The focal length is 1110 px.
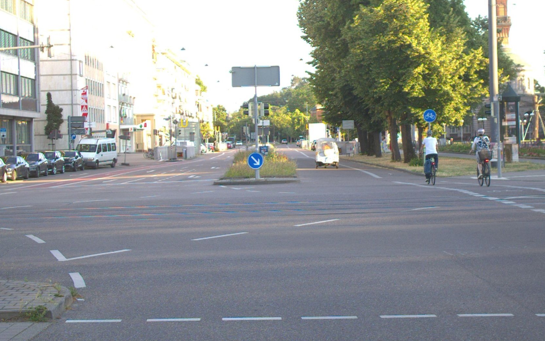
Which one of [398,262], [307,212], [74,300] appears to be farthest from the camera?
[307,212]

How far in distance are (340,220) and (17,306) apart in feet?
37.0

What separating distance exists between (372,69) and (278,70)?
60.5 feet

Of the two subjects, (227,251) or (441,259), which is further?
(227,251)

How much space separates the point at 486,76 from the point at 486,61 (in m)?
0.87

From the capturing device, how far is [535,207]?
74.7ft

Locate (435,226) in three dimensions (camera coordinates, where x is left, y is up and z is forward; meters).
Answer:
(-2.82, -0.97, 19.31)

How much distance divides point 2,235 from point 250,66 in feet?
91.0

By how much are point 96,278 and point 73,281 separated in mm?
298

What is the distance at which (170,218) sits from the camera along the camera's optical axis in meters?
22.8

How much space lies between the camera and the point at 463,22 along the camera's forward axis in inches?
2370

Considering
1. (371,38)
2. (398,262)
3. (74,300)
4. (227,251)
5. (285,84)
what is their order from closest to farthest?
1. (74,300)
2. (398,262)
3. (227,251)
4. (285,84)
5. (371,38)

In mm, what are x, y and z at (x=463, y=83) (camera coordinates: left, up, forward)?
(-10277, 4656, 59776)

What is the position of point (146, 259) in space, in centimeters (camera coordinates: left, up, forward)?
(170, -120, 1510)

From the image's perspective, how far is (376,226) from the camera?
19689 millimetres

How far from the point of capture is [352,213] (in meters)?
22.7

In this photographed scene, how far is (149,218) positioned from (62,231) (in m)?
3.73

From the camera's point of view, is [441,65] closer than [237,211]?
No

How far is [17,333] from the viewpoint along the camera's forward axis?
9351 millimetres

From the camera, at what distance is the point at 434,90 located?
60265 mm

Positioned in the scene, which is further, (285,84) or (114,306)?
(285,84)

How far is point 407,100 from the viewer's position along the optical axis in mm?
63208

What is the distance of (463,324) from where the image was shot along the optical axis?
9.68 meters
